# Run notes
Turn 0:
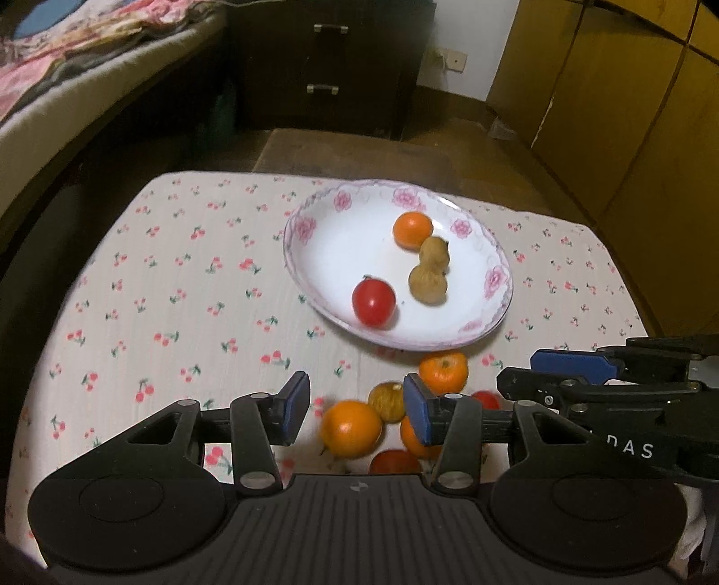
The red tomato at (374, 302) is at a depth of 21.9cm.
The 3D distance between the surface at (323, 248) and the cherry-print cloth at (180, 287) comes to 12.0cm.
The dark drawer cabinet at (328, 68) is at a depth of 79.1cm.
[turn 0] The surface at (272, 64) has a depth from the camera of 75.9cm.
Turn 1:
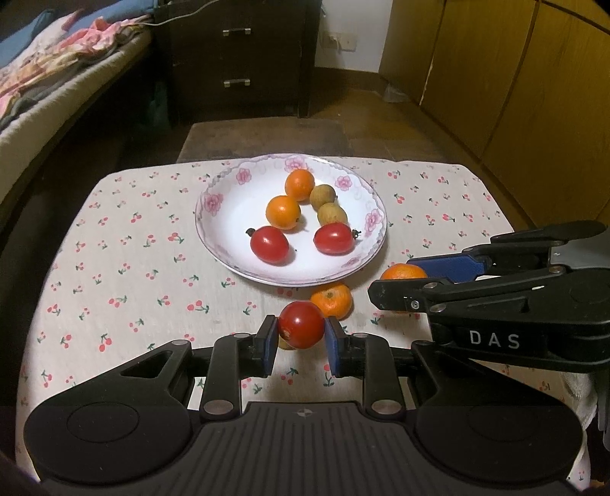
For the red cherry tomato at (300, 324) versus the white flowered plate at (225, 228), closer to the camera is the red cherry tomato.
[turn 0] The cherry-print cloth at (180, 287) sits 23.6cm from the camera.
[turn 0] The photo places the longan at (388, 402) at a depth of 19.1cm.
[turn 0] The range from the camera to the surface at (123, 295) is 22.0cm.
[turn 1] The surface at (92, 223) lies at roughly 27.4cm from the camera.
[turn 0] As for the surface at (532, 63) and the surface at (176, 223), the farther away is the surface at (532, 63).
